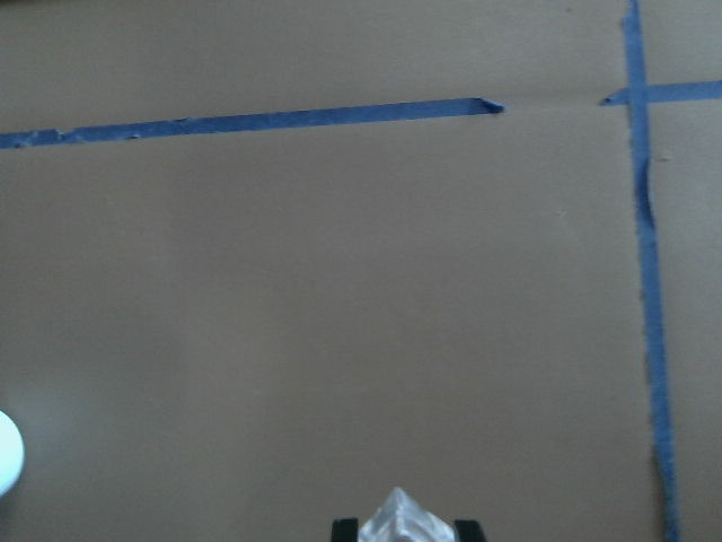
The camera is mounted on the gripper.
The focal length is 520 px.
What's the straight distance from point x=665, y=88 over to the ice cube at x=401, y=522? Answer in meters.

0.270 m

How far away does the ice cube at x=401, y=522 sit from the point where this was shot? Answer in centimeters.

15.5 cm

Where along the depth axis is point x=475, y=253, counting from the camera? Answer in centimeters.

29.5 cm

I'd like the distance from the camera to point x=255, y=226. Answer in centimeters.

31.0 cm

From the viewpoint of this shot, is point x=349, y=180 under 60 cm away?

Yes

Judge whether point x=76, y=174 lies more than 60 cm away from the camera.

No

